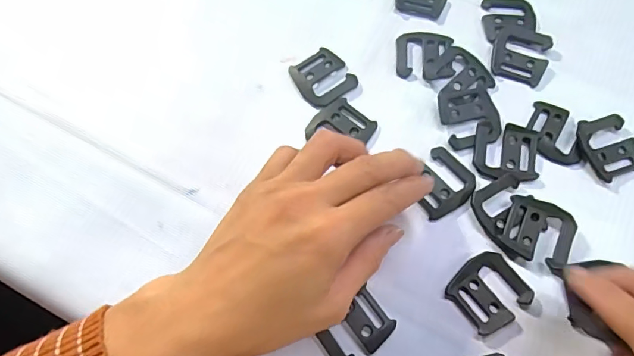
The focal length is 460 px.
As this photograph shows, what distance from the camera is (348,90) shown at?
0.997 feet

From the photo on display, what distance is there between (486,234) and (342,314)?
0.103 metres

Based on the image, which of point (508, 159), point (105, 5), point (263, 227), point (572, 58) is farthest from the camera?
point (105, 5)

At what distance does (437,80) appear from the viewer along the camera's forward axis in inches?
11.94

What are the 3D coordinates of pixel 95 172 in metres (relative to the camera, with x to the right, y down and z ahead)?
(-0.138, -0.003, 0.286)

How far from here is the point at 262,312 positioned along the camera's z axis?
0.198m

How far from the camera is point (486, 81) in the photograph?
0.990ft

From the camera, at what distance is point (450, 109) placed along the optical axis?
11.48 inches

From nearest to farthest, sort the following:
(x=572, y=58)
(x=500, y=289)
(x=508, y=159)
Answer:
(x=500, y=289) → (x=508, y=159) → (x=572, y=58)

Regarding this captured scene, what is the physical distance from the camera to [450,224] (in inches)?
10.62

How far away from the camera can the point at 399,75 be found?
0.309 metres

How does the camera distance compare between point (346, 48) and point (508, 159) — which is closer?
point (508, 159)

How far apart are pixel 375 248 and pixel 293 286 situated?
5.5cm

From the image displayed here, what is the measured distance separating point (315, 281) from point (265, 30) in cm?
20.0

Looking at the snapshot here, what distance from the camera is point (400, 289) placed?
10.03 inches

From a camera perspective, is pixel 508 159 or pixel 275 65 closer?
pixel 508 159

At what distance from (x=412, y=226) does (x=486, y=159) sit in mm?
64

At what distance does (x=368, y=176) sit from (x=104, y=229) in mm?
161

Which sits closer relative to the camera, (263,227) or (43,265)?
(263,227)

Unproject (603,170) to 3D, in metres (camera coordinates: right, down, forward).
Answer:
(0.173, -0.005, 0.277)

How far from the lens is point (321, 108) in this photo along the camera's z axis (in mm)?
297

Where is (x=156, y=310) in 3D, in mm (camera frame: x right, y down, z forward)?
(-71, 59, 204)
